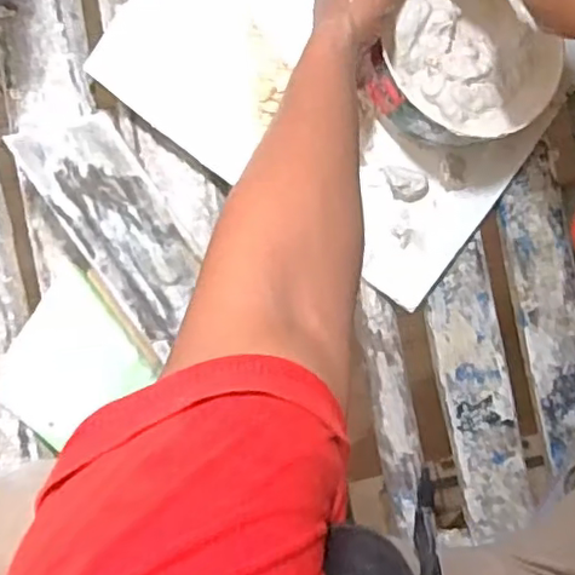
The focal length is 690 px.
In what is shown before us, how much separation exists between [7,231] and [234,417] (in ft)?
1.54

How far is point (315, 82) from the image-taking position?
45.9 centimetres

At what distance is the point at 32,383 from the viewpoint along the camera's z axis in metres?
0.70

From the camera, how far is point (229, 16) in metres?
0.63

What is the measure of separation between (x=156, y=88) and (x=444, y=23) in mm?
269

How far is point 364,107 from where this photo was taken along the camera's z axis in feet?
2.08

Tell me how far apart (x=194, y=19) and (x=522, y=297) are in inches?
16.11

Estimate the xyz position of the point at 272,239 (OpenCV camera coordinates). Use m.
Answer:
(-0.005, -0.028, 0.370)

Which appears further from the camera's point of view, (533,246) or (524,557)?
(533,246)

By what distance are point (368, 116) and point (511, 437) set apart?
1.114ft

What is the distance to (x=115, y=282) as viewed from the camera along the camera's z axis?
602mm

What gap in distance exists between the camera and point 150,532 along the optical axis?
10.07 inches

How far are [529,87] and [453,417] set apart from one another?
0.32 metres

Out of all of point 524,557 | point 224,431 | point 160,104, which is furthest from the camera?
point 160,104

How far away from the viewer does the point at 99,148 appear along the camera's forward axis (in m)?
0.65

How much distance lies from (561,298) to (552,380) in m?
0.08

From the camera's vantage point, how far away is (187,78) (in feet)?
2.11

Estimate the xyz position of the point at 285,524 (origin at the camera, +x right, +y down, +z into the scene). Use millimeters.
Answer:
(3, 78, 260)

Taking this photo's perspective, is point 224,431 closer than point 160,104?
Yes

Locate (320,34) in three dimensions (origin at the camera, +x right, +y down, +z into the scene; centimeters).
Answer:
(2.5, -19.1, 49.9)

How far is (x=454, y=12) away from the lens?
1.934ft

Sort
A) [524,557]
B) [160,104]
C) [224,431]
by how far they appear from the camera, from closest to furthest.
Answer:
[224,431] → [524,557] → [160,104]
